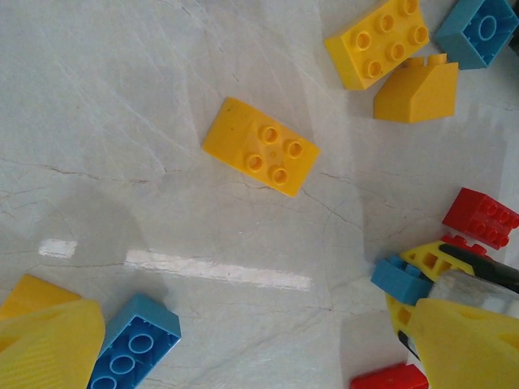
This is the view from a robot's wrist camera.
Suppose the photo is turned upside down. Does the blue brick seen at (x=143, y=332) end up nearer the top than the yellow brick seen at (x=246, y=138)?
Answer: Yes
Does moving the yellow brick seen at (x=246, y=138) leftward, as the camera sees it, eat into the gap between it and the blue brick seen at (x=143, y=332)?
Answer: Yes
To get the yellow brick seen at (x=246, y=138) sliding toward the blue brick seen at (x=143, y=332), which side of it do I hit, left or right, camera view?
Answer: Right
